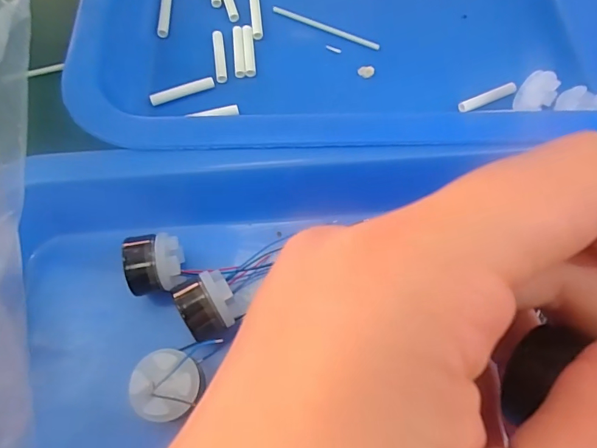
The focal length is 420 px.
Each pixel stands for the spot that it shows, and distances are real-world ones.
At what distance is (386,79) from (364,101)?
19 millimetres

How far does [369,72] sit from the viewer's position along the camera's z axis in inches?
8.21

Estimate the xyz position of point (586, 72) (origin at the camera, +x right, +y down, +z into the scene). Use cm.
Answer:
(13.9, -7.3, 20.4)

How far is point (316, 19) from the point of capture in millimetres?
223

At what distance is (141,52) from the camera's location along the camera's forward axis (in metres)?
0.200

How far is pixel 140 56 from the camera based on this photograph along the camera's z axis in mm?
198

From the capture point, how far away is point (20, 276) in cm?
15.4

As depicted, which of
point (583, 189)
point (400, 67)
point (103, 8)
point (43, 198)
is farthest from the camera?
point (400, 67)

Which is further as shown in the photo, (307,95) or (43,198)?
(307,95)

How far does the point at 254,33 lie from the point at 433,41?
3.67 inches

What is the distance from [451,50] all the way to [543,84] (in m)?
0.051

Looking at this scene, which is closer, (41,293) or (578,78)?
(41,293)

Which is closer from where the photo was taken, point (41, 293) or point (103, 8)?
point (41, 293)

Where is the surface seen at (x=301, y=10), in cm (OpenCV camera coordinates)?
(0.2, -11.3, 22.4)

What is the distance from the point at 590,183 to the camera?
0.205 feet

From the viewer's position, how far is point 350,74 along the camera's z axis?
0.210 m

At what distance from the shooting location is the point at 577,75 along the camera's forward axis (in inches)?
8.09

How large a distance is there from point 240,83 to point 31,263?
0.119 metres

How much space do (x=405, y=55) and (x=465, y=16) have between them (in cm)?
4.5

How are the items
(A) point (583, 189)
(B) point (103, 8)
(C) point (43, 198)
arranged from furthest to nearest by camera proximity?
(B) point (103, 8)
(C) point (43, 198)
(A) point (583, 189)

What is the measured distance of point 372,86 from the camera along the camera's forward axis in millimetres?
207

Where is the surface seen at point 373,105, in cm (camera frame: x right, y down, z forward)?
(3.6, -5.7, 20.2)

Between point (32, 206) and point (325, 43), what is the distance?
0.505 feet
